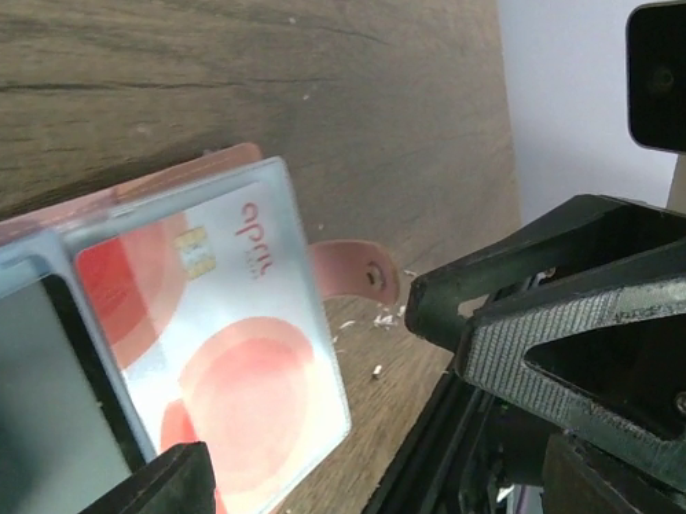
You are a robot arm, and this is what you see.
From where the camera sits, does pixel <446, 338> lie nearer than pixel <391, 14>?

yes

Where along the depth axis is pixel <458, 463>, counting from the camera in centimetres? Leave out the unit.

32.3

Which has the larger distance to the camera, pixel <95, 470> or pixel <626, 329>?

pixel <626, 329>

For this image, determine the depth of pixel <249, 66>. Measure in centimetres. Leave out the unit.

17.9

please estimate depth for pixel <242, 272>
Measure in centimetres. Leave out the unit.

14.5

Measure pixel <95, 470> to pixel <626, 329>, straight line. Measure in centimetres. Leave out the unit.

13.6

Give me the direct distance from pixel <242, 272> to pixel <458, 463>. Measure in centimetres. Leave out the unit.

23.8

